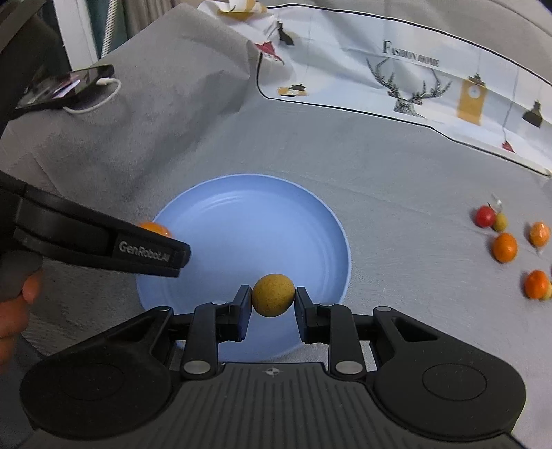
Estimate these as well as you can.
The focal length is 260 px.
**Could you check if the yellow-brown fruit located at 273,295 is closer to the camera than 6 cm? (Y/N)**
N

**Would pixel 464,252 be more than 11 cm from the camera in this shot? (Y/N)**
Y

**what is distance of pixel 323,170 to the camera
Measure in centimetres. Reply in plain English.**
By my estimate, pixel 323,170 is 33.1 cm from the camera.

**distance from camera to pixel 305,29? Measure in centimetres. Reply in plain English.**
In this image, the depth of pixel 305,29 is roughly 42.3 cm.

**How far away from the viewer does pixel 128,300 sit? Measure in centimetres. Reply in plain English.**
The distance between the camera and pixel 128,300 comes out to 21.7 cm.

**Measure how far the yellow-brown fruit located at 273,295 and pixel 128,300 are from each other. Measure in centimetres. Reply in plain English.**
The distance from the yellow-brown fruit located at 273,295 to pixel 128,300 is 16.8 cm.

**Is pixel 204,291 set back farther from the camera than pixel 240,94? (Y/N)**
N

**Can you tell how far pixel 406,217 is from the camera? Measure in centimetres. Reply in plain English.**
From the lens, pixel 406,217 is about 28.2 cm away.

